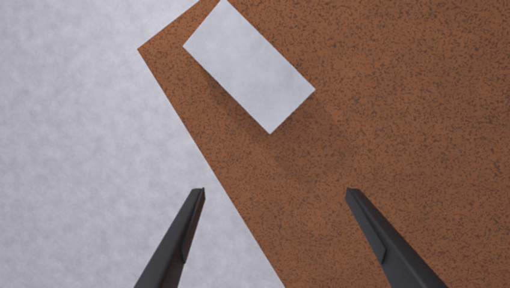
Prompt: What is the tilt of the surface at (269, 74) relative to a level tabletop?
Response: 0°.

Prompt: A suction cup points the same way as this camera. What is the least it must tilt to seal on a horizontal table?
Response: 11°.

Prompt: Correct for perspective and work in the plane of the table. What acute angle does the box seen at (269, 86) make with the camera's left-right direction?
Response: 45°.

